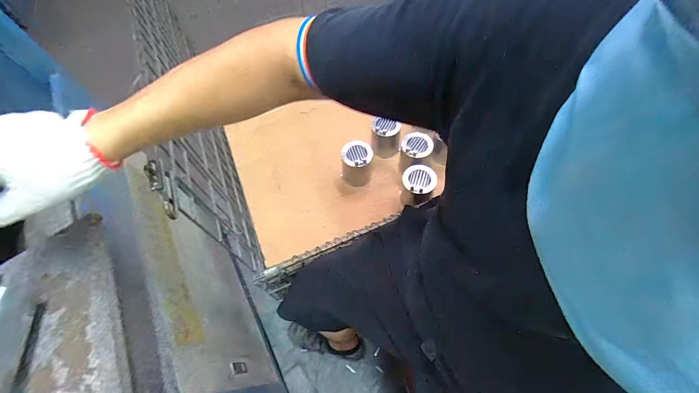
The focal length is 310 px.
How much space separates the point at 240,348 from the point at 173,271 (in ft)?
0.899

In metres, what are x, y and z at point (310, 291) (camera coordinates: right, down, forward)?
(-0.082, 0.199, 0.657)

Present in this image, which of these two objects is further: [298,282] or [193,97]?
[298,282]

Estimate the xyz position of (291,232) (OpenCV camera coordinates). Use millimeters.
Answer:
(-163, 101, 886)

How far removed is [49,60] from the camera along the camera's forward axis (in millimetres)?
601

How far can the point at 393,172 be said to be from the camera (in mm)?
979

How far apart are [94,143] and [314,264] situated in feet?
1.497

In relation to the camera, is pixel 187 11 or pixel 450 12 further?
pixel 187 11

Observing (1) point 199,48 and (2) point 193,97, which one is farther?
(1) point 199,48

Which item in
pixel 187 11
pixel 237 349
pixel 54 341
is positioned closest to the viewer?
pixel 54 341

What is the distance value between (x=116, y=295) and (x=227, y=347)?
0.400 m

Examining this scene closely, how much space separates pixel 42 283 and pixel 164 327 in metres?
0.173

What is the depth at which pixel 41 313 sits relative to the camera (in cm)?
39.8

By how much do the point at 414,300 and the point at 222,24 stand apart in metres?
1.167

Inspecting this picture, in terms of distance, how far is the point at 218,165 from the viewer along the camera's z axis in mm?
854

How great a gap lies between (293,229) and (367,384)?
0.586 meters

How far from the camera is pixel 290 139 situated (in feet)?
3.407

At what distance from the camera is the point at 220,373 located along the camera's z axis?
2.069ft

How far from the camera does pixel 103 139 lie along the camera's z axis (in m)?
0.331

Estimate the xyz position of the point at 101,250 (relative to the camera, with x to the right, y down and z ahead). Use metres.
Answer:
(-0.333, 0.073, 0.422)

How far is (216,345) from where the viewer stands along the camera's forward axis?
679mm

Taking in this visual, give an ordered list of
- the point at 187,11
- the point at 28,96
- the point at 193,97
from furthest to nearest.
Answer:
the point at 187,11
the point at 28,96
the point at 193,97

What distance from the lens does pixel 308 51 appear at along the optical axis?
32.0 centimetres
